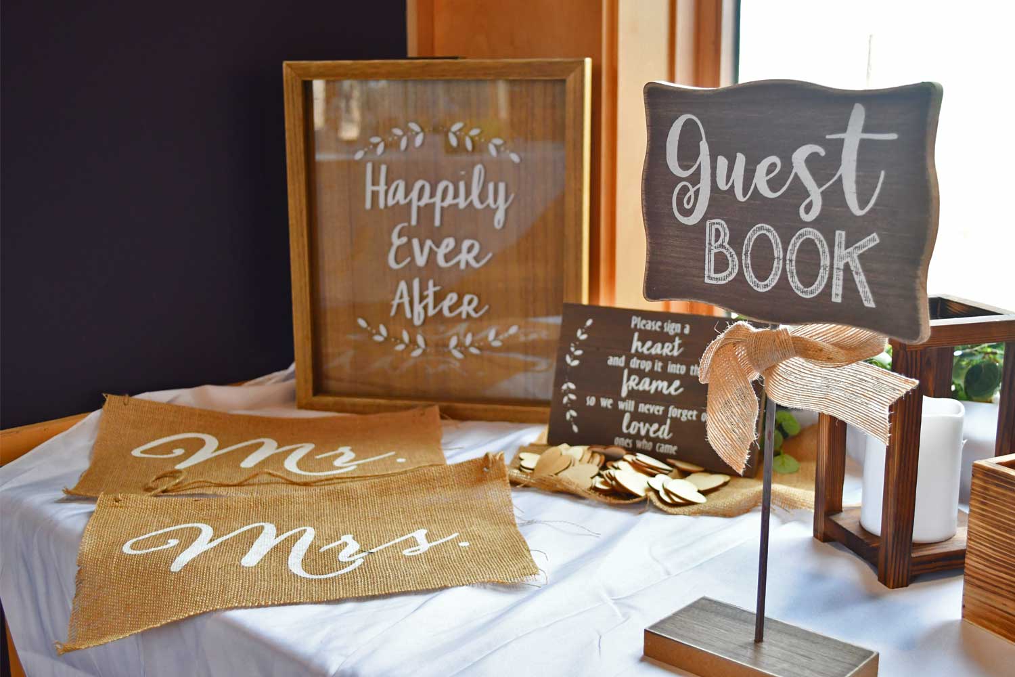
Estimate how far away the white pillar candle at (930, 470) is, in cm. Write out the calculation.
Edge pixels: (925, 396), (925, 543)
Physical size ~ 13.5 cm
Size in pixels = 543 - 396 = 147 px
Focal length ~ 920 px
Depth = focal length * physical size / size in pixels = 920 * 13.5 / 147 = 84.5 cm
